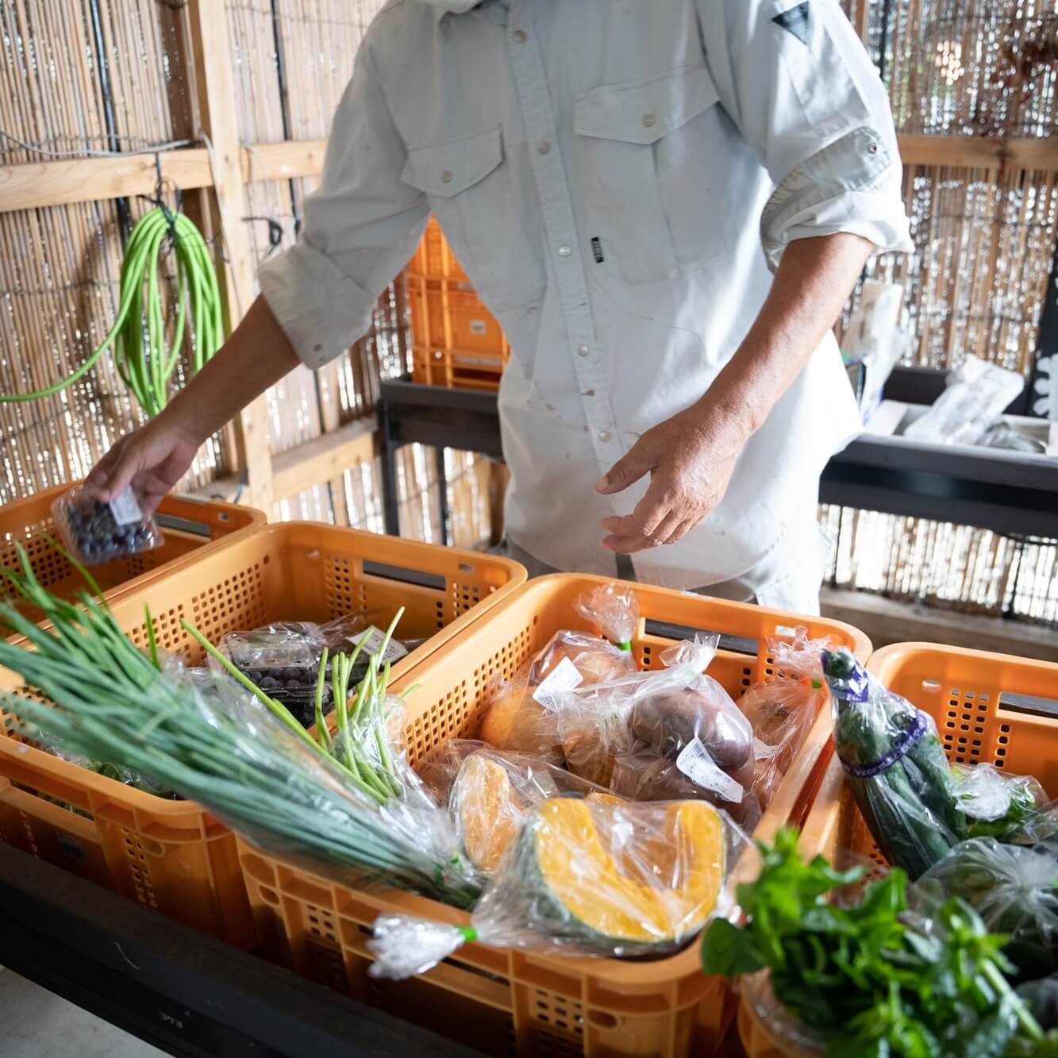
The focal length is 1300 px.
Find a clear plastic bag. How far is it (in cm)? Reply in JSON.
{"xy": [587, 886], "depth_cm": 90.3}
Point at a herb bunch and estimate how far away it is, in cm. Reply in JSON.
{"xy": [898, 971], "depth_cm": 73.6}
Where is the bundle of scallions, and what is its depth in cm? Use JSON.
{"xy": [219, 742], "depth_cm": 88.0}
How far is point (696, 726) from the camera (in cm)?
116.3
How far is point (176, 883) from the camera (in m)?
1.07
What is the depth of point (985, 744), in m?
1.20
